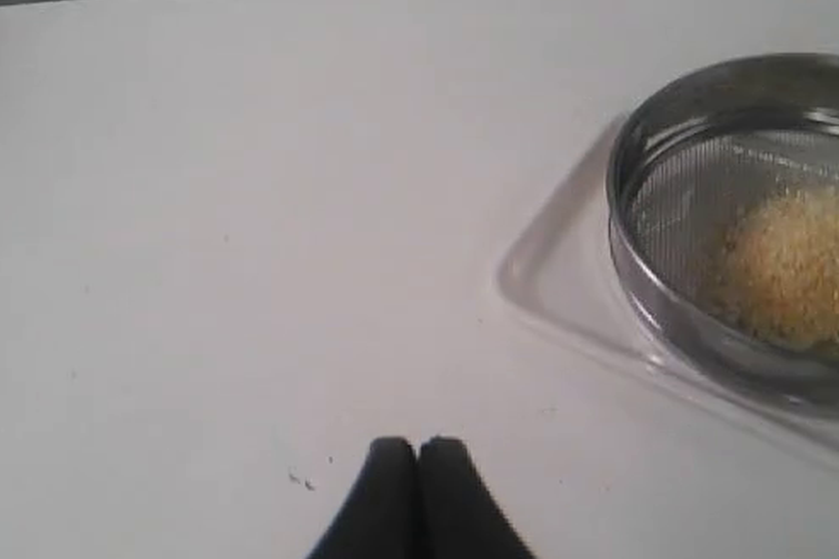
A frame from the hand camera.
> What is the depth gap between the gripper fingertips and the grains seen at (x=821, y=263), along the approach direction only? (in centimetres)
Estimated 28.1 cm.
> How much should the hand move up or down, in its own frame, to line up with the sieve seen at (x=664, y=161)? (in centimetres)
Move 3.5 cm down.
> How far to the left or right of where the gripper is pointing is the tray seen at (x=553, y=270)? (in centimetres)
Should be 7.8 cm right.
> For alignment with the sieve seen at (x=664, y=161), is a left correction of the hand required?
no
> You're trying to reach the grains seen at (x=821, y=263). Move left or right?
I'm going with right.
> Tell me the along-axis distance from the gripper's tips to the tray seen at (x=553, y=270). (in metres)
0.320 m.
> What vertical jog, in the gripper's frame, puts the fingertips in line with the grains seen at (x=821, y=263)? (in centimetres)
Move 6.5 cm down.
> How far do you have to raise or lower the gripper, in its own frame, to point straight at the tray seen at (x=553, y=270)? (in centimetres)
It's 8.2 cm down.
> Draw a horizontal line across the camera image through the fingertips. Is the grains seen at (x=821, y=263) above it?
Yes.
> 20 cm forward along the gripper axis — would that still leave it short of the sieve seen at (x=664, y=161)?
yes
